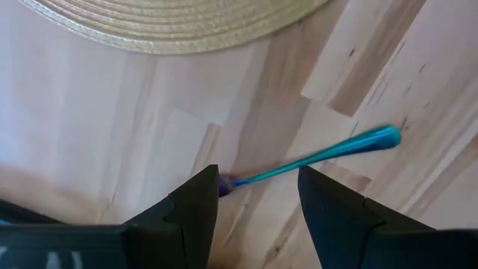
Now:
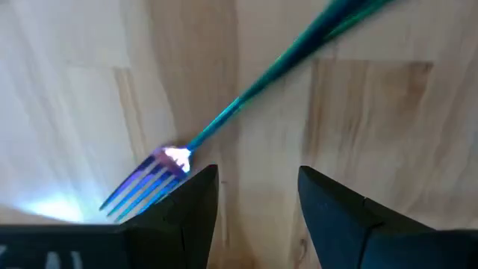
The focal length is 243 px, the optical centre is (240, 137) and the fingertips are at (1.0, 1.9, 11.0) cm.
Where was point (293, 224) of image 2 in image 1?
[276, 239]
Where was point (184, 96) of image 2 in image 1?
[248, 155]
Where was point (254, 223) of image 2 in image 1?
[252, 233]
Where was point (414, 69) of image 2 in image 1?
[364, 179]
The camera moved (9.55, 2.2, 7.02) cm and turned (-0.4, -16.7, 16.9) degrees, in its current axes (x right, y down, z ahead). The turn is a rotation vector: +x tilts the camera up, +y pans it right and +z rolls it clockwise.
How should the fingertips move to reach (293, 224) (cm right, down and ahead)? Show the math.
In image 1: (276, 239)
Lens distortion: small
With the camera's turn undone = (276, 239) rotated by (0.4, 16.7, -16.9) degrees = (385, 221)
Disparity in x = 385 - 293 = 92 px
Pixels from centre = 385 - 240 = 145 px
Depth = (focal length × move right - pixels from centre × move ahead) / disparity = (243 × 9.55 - 145 × 7.02) / 92 = (2320.65 - 1017.9) / 92 = 1302.75 / 92 = 14.2 cm
Right of the camera = (x - centre x) × depth / focal length = (293 - 240) × 14.2 / 243 = 3.1 cm
Down from the camera = (y - centre y) × depth / focal length = (224 - 137) × 14.2 / 243 = 5.1 cm
Offset = (right, down, depth) - fingertips = (3.1, 5.1, 14.2) - (1.0, 1.9, 11.0) = (2.1, 3.2, 3.2) cm
Is that point where the fingertips would close? no
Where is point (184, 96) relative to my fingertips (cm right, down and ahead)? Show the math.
In image 1: (248, 155)
Lens distortion: small
With the camera's turn undone = (248, 155) rotated by (0.4, 16.7, -16.9) degrees = (326, 140)
Disparity in x = 326 - 184 = 142 px
Pixels from centre = 326 - 240 = 86 px
Depth = (focal length × move right - pixels from centre × move ahead) / disparity = (243 × 9.55 - 86 × 7.02) / 142 = (2320.65 - 603.72) / 142 = 1716.93 / 142 = 12.1 cm
Right of the camera = (x - centre x) × depth / focal length = (184 - 240) × 12.1 / 243 = -2.8 cm
Down from the camera = (y - centre y) × depth / focal length = (96 - 137) × 12.1 / 243 = -2.0 cm
Offset = (right, down, depth) - fingertips = (-2.8, -2.0, 12.1) - (1.0, 1.9, 11.0) = (-3.8, -3.9, 1.1) cm
Is that point where the fingertips would close? no
